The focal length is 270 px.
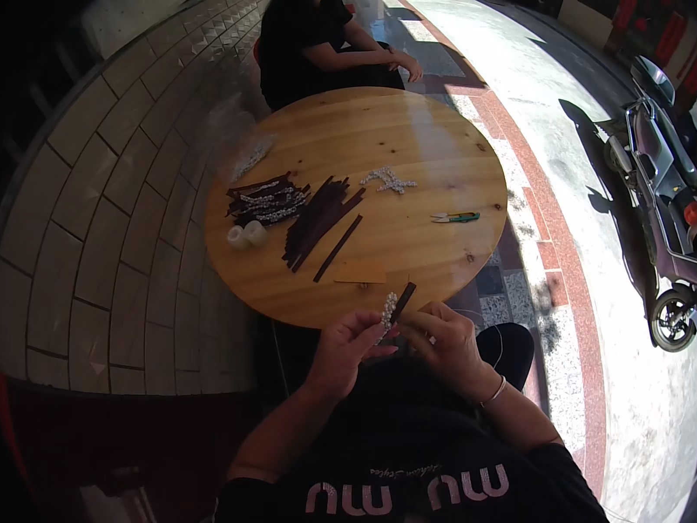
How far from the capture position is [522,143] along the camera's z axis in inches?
50.87

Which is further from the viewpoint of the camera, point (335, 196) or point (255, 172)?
point (255, 172)

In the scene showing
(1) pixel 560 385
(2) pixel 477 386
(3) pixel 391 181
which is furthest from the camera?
(1) pixel 560 385

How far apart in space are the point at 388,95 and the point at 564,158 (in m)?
1.543

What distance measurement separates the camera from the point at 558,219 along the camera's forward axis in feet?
3.393

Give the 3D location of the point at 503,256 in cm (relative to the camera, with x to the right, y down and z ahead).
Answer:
(63.6, -3.1, 97.2)

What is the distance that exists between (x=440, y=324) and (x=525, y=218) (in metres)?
1.124

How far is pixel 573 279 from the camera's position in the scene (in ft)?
2.977

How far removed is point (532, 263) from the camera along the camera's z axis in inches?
37.77

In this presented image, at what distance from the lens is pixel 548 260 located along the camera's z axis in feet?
3.139

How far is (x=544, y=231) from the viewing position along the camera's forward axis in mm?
1022

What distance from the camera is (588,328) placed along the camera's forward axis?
0.813m

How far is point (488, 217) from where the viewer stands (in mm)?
505

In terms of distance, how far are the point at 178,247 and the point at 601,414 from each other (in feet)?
5.803

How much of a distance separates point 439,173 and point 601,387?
121.1 centimetres

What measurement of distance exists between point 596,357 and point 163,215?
1.681m

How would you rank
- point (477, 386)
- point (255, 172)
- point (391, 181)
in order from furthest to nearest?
point (255, 172)
point (391, 181)
point (477, 386)

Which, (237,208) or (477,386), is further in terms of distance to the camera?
(237,208)

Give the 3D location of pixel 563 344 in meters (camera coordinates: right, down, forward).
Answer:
(0.887, 0.332, 0.804)

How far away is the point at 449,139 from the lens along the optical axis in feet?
2.014

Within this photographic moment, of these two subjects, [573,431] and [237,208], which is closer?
[237,208]

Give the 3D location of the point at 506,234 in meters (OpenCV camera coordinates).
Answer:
(0.674, -0.129, 1.004)

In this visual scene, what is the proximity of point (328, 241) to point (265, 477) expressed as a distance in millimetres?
422
